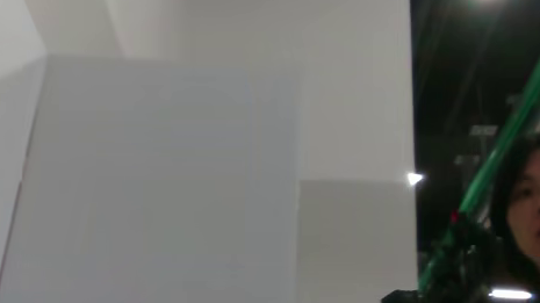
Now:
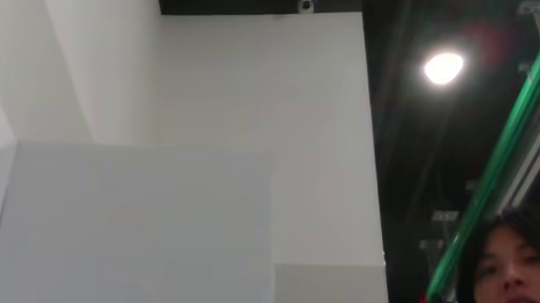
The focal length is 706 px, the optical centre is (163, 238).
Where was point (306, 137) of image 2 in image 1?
[340, 49]
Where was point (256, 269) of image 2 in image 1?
[279, 186]
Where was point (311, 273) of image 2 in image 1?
[339, 189]
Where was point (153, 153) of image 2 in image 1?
[182, 69]
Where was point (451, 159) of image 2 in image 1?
[492, 72]
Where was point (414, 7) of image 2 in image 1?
out of view
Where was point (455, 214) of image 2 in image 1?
[494, 129]
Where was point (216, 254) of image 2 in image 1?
[241, 171]
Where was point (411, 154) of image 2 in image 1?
[452, 67]
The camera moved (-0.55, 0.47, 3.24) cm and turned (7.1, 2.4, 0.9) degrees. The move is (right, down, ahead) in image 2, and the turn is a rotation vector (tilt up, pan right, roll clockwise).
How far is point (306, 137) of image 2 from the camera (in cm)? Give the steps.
In image 1: (340, 49)
Lens distortion: small
Corrected for the turn = (340, 49) rotated by (-7.1, -2.4, -0.9) degrees = (303, 139)
Shift in x = 303 - 306 = -3 px, too small to triangulate
Depth ≈ 244.8 cm
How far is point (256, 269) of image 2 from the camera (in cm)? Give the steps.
In image 1: (279, 186)
Lens distortion: small
Corrected for the turn = (279, 186) rotated by (-7.1, -2.4, -0.9) degrees = (248, 272)
Shift in x = 248 - 256 = -8 px, too small to triangulate
Depth ≈ 93.5 cm
